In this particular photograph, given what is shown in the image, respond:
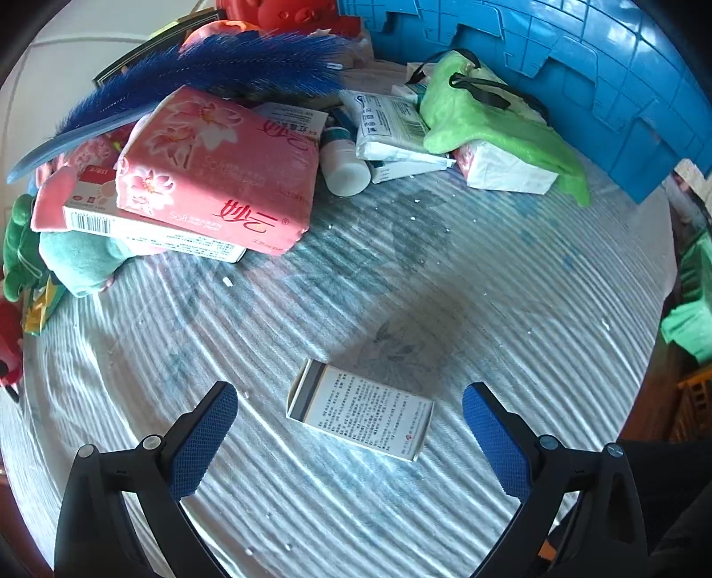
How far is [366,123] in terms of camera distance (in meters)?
0.176

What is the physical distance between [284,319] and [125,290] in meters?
0.165

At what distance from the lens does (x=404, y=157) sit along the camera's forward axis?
17.8cm

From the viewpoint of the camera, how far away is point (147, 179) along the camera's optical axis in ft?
0.314

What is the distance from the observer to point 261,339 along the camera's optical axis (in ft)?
0.528

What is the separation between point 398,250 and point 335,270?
44 millimetres

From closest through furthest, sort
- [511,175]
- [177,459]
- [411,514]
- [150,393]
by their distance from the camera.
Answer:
[177,459] → [411,514] → [150,393] → [511,175]

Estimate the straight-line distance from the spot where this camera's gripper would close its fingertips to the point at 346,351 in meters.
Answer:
0.026

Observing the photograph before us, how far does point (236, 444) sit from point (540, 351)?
0.196 metres

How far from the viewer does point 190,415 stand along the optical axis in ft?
0.253

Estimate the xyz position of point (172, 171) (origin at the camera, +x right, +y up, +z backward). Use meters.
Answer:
(-0.086, 0.064, -0.100)

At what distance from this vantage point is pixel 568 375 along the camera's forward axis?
0.447 feet

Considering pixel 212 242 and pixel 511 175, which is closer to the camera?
pixel 212 242

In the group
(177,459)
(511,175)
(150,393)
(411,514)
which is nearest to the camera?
(177,459)

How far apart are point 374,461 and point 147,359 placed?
0.559 ft

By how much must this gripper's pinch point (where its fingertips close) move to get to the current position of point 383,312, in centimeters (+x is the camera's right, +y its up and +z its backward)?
(1.9, 3.0, -3.3)

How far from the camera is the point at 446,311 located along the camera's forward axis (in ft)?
0.527

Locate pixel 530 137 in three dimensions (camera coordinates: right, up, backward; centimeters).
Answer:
(10.8, 10.0, -11.7)

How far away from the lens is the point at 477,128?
4.95 inches

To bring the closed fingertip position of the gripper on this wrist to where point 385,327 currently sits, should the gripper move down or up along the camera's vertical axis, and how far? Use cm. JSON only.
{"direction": "up", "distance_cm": 2.1}

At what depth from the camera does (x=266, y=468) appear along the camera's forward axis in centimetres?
12.9

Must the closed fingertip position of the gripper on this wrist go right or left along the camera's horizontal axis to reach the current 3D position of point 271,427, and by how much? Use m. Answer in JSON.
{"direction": "left", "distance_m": 0.045}

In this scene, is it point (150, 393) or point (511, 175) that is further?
point (511, 175)

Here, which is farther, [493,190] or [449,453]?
[493,190]

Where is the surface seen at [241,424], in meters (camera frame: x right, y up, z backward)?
(-0.064, -0.070, -0.140)

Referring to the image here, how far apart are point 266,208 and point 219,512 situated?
0.181m

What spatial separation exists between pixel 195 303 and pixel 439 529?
21.4 centimetres
